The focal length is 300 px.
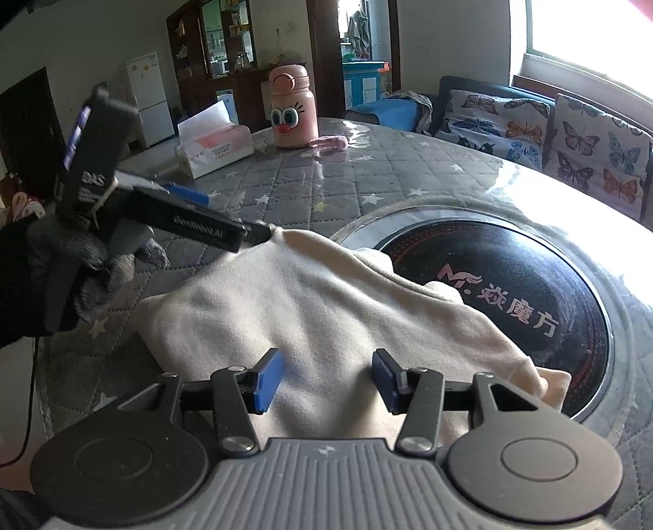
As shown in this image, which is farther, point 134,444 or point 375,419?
point 375,419

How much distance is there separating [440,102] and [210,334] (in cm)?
190.1

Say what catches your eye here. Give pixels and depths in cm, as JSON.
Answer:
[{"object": "cream garment", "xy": [326, 301], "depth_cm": 20.2}]

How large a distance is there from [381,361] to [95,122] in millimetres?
201

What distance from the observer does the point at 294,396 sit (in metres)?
0.153

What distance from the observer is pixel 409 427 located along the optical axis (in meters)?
0.063

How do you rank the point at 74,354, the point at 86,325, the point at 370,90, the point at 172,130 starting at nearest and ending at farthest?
the point at 74,354, the point at 86,325, the point at 370,90, the point at 172,130

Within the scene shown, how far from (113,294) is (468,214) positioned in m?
0.363

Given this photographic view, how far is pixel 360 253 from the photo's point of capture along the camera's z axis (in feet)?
0.822

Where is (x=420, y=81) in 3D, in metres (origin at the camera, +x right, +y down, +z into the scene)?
(0.639, -1.384, 1.676)

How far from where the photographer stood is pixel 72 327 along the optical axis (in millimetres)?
186

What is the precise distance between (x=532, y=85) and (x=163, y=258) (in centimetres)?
219.3

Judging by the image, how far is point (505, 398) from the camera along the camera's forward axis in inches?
2.88

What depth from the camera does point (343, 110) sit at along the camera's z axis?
8.397 ft

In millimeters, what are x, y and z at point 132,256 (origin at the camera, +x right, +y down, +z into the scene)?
(-160, -22, 213)

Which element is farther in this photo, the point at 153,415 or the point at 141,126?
the point at 141,126

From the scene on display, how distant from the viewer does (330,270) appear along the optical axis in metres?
0.225

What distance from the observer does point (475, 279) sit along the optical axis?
0.783ft
